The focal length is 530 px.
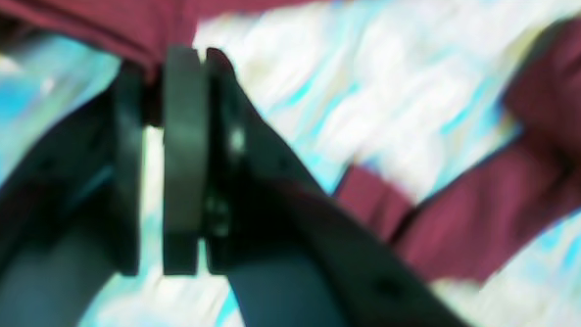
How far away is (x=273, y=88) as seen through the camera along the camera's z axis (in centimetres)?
23.1

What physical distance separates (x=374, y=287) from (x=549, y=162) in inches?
9.94

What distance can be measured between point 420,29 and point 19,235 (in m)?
0.224

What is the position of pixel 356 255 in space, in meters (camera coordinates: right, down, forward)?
(0.008, 0.011, 0.073)

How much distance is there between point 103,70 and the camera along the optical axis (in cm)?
19.8

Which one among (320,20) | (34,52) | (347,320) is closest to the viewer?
(347,320)

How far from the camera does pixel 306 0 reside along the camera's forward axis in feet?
0.757

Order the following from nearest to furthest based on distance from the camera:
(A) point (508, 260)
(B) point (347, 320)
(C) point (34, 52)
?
(B) point (347, 320)
(C) point (34, 52)
(A) point (508, 260)

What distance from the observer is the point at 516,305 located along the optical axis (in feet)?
1.027

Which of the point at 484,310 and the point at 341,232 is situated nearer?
the point at 341,232

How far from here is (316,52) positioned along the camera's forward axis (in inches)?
9.32

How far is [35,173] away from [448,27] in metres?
0.225

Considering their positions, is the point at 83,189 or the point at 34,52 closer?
the point at 83,189

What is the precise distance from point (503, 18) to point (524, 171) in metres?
0.075

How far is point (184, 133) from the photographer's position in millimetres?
91

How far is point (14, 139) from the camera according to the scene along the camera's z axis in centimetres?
18.8

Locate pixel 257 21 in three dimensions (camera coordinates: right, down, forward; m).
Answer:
(-0.014, -0.060, 0.223)

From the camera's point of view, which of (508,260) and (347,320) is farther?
(508,260)

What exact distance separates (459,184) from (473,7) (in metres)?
0.084

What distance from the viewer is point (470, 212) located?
0.924 feet

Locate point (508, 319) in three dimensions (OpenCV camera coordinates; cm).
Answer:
(10.9, 7.9, 31.3)

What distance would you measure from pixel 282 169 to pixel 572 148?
245mm

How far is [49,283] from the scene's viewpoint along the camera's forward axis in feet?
0.242
